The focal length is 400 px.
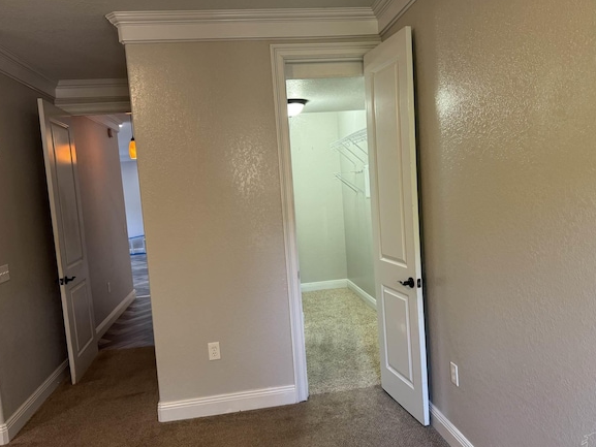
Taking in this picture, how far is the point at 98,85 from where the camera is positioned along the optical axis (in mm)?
3483

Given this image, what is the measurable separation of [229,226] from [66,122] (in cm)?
193

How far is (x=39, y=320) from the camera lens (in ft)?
9.74

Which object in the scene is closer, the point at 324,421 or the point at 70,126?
the point at 324,421

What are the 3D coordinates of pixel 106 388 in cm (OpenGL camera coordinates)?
(-142, -123, -302)

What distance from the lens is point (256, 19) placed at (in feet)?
7.79

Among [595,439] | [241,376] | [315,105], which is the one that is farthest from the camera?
[315,105]

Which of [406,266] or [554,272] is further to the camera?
[406,266]

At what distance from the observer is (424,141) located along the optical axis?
81.9 inches

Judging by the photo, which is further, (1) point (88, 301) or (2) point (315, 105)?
(2) point (315, 105)

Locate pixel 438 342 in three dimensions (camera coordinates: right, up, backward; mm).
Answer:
(757, -639, -2134)

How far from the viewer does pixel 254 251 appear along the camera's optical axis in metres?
2.53

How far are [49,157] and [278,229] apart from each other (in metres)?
1.79

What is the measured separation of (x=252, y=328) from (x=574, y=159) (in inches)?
78.2

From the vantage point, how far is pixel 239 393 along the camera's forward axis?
2.58 meters

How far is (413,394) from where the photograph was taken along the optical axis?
230 centimetres

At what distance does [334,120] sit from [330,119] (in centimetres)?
6

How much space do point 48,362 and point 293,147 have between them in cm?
364

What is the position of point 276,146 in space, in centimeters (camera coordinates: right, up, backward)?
(-13, 48, -247)

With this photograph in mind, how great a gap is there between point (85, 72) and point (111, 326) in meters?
2.68

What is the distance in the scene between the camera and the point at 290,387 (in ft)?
8.57

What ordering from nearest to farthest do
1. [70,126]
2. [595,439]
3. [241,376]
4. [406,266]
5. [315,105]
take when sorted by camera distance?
[595,439] → [406,266] → [241,376] → [70,126] → [315,105]

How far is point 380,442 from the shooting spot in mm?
2152
